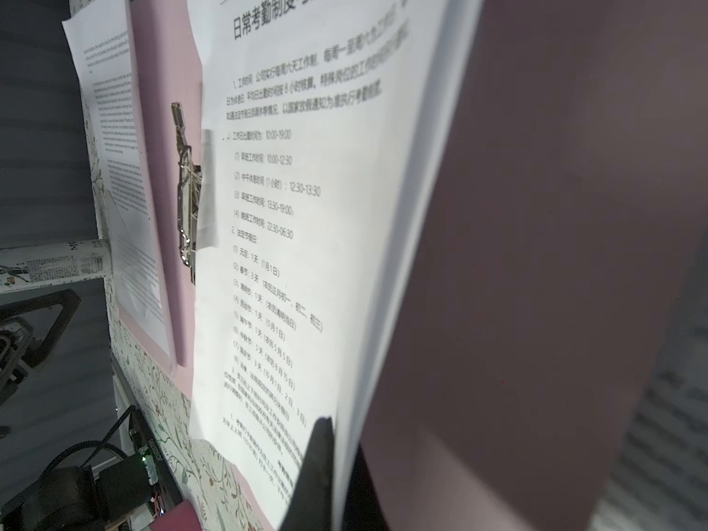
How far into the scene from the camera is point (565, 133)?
0.074m

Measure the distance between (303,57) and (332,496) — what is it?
0.119 m

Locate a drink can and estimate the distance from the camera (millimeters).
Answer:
(39,269), 402 millimeters

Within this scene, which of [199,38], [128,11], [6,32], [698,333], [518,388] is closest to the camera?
[698,333]

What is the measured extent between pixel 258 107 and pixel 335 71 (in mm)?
49

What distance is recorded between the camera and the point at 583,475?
86 millimetres

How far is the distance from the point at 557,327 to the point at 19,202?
2.343ft

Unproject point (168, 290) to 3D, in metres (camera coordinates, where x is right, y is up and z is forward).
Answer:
(-0.159, -0.020, 0.260)

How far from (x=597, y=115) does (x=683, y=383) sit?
56 millimetres

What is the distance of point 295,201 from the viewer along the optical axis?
117 millimetres

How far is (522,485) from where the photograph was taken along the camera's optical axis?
9.7cm

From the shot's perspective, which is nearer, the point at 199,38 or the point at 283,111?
the point at 283,111

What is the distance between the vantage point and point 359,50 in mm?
86

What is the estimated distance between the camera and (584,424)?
0.084 meters

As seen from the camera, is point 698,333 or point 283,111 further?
point 283,111

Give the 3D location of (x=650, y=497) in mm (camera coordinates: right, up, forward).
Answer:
(67, -50, 78)

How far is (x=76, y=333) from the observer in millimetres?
579

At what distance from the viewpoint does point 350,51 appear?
3.47 inches
